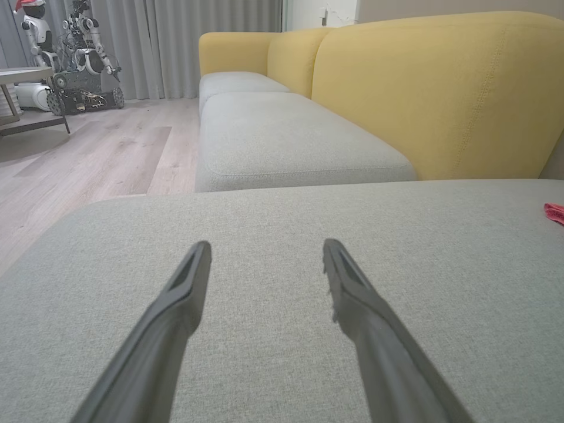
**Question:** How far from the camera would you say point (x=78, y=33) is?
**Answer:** 262.4 cm.

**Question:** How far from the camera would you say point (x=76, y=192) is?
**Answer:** 125.6 cm.

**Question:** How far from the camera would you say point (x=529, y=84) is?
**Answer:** 63.4 cm.

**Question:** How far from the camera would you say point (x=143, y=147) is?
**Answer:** 184.1 cm.

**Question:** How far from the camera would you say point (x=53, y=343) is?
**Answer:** 22.9 cm.

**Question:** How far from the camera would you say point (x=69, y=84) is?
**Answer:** 260.2 cm.

